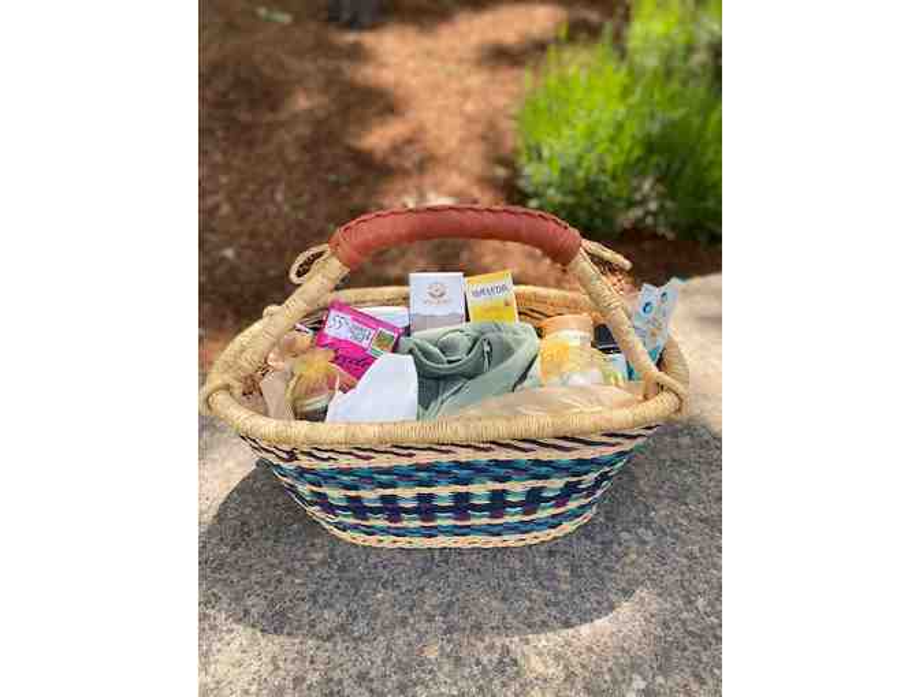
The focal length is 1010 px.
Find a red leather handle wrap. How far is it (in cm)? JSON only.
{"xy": [454, 227], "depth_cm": 82.9}
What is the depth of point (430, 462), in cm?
81.6
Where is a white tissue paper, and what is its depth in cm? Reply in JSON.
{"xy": [379, 394], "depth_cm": 85.6}
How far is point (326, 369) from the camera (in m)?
0.91
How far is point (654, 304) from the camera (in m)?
0.91
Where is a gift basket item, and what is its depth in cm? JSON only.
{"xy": [451, 451], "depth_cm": 80.4}
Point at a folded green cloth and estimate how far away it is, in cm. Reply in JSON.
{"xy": [468, 364], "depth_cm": 90.5}
